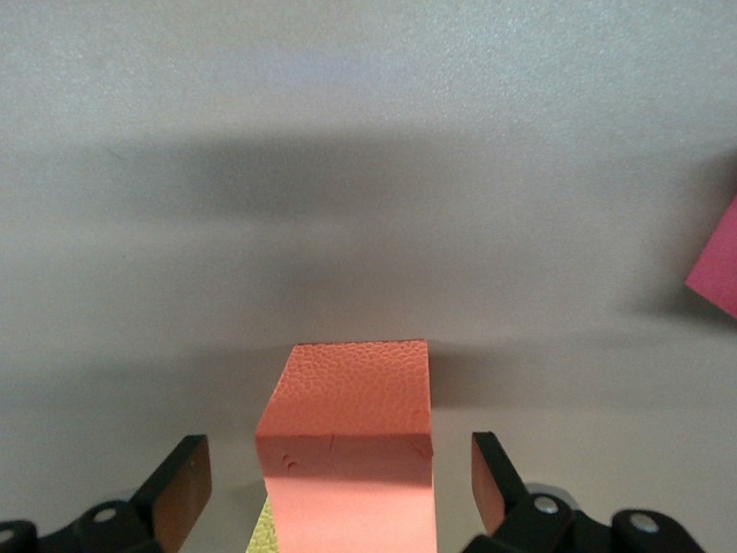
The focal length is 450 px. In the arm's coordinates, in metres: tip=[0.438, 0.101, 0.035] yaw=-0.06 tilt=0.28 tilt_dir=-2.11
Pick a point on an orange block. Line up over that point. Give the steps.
Orange block: pixel (349, 444)
Where the gripper would land: (341, 440)
Offset right in the image ≈ 0.005 m
Offset up in the image ≈ 0.012 m
Image right, in the arm's axes = (cos(yaw), sin(yaw)) = (cos(-0.06), sin(-0.06)) = (0.998, -0.060)
Image up, in the arm's axes = (-sin(yaw), cos(yaw)) = (0.060, 0.998)
Move = offset right × image right + offset up × image up = 0.005 × (0.998, -0.060) + 0.012 × (0.060, 0.998) = (0.006, 0.012) m
Target = tip + move = (0.438, 0.101) + (0.006, 0.012) = (0.444, 0.113) m
Distance to move = √(0.006² + 0.012²) = 0.013 m
Already lined up (within 0.02 m)? 0.013 < 0.02, so yes
